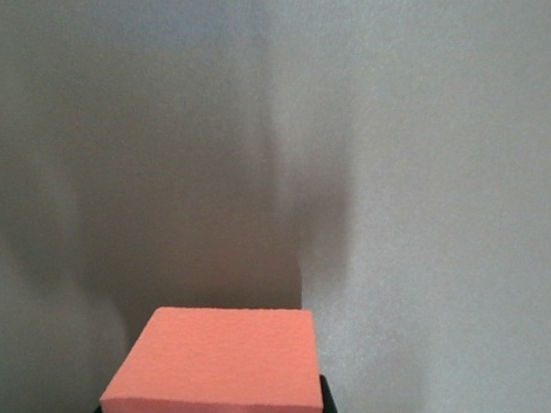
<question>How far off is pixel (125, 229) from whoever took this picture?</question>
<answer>17.5 centimeters.</answer>
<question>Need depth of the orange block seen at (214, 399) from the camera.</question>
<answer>11.8 centimeters.</answer>
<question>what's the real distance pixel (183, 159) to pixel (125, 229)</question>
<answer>3.6 centimeters.</answer>
